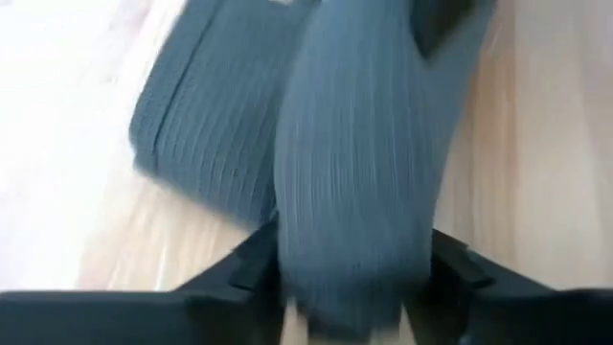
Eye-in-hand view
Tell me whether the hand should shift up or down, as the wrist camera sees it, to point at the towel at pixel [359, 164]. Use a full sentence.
Aiming the end effector at the towel at pixel [359, 164] requires, in the camera image, a move up.

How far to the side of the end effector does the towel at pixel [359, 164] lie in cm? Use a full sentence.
Seen from the wrist camera, the towel at pixel [359, 164] is offset from the fingertips by 0.2 centimetres right.

